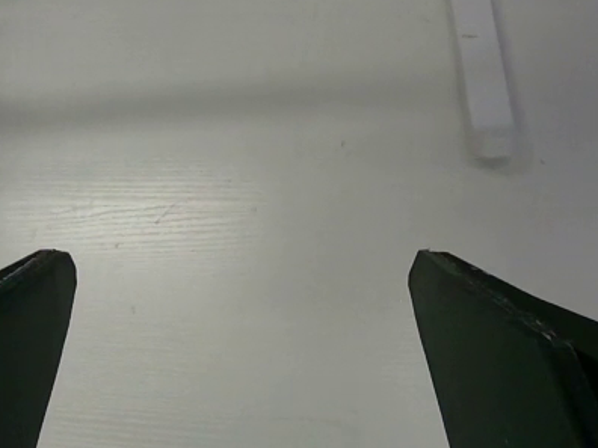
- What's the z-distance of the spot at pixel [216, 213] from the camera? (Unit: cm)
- 44.9cm
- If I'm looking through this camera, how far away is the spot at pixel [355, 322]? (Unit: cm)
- 42.4cm
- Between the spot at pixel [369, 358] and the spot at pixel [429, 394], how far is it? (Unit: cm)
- 4.4cm
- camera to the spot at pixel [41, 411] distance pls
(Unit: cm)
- 12.6cm
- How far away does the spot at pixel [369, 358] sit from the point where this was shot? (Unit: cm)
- 41.7cm
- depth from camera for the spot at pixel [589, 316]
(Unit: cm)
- 41.6cm
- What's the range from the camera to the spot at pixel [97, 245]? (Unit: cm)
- 44.9cm
